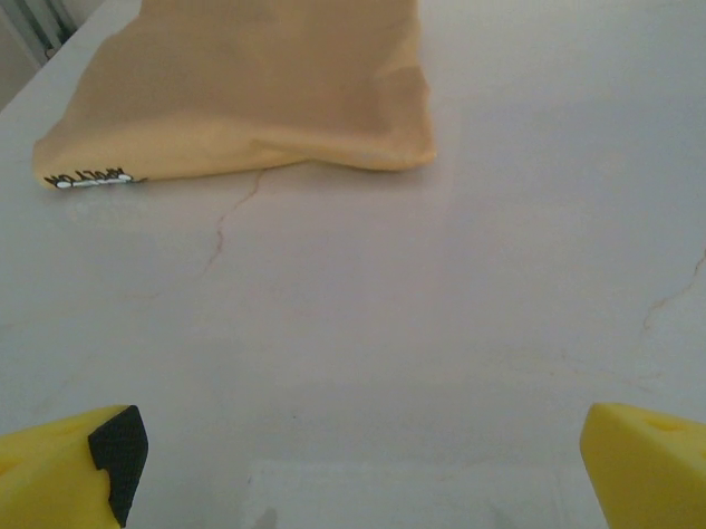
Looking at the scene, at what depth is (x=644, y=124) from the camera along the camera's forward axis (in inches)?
9.26

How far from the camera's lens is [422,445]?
0.144 m

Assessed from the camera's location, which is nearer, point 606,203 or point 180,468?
point 180,468

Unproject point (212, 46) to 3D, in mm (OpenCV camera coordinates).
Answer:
(-84, -131, 261)

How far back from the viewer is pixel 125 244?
0.210 meters

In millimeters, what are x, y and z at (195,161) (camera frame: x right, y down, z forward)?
(-77, -51, 215)

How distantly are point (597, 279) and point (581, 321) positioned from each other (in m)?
0.023

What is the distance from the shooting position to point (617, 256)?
184 mm

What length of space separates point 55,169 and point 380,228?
166 mm

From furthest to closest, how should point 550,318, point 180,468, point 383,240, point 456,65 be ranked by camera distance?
1. point 456,65
2. point 383,240
3. point 550,318
4. point 180,468

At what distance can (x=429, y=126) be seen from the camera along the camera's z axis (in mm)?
212

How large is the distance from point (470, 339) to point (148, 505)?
0.123 metres

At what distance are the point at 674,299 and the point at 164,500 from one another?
0.198 metres

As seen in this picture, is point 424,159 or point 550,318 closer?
point 550,318

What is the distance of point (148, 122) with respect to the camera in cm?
21.3

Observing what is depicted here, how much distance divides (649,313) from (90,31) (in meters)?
0.440

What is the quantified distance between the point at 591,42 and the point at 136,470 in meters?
0.345

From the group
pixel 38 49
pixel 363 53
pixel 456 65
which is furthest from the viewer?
pixel 38 49

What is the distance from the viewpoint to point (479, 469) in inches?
5.43

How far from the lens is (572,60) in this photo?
0.917 ft

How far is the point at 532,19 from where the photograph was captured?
31.8cm

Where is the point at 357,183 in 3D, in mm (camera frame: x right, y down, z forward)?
(2, -41, 224)
